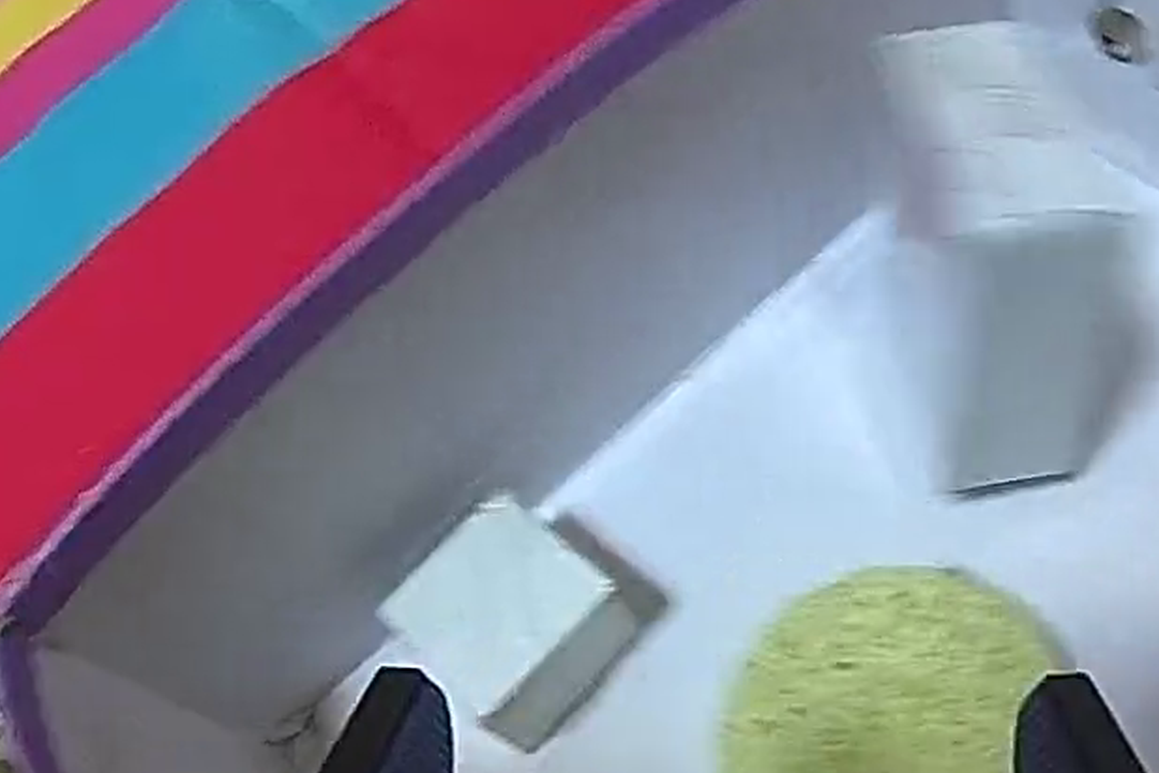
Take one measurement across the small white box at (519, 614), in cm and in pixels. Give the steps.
Real size ≈ 4.9 cm
Endpoints: (439, 546), (601, 684)
Apparent size = √((601 − 439)² + (684 − 546)²) = 213 px
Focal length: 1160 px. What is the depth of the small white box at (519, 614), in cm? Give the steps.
Depth = focal length × real size / apparent size = 1160 × 4.9 / 213 = 26.7 cm
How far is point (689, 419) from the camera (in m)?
0.303
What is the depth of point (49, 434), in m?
0.212
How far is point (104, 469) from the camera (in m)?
0.204
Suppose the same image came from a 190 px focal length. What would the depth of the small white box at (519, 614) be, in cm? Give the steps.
Depth = focal length × real size / apparent size = 190 × 4.9 / 213 = 4.4 cm
